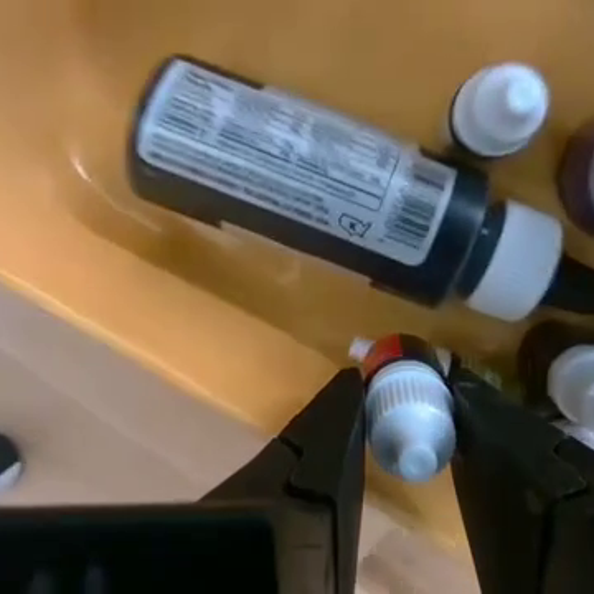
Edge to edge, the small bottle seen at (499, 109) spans 1.8 centimetres.
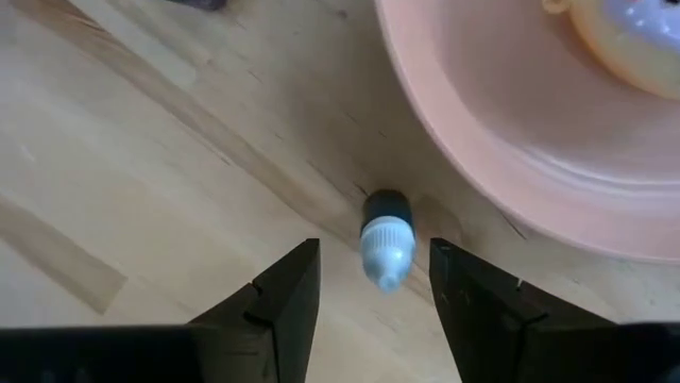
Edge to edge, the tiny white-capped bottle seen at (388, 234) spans 1.6 centimetres.
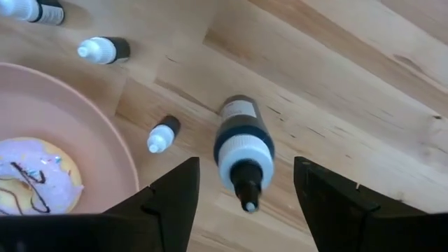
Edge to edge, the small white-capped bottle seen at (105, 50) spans 1.7 centimetres.
